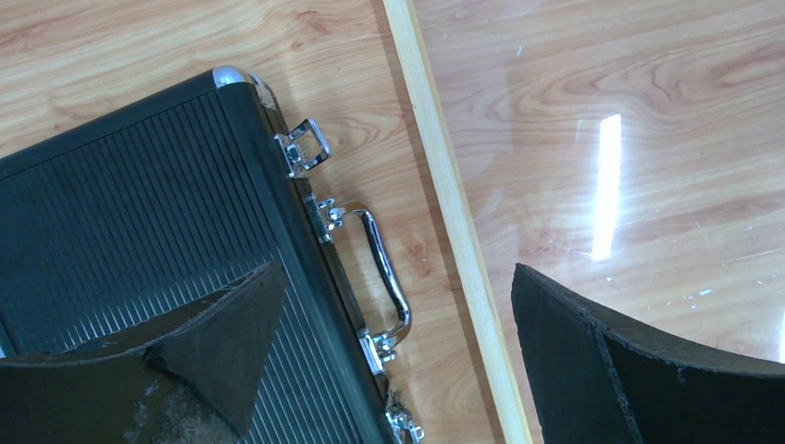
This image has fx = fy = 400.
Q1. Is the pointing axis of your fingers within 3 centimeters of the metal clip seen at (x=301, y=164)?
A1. No.

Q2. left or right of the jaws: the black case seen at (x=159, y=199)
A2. left

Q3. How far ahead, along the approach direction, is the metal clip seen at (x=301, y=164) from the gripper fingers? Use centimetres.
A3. 10.1

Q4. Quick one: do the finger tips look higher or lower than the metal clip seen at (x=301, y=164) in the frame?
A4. Lower.

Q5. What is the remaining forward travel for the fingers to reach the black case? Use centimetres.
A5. 7.3

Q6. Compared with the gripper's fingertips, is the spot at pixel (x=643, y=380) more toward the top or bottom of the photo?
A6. Bottom.

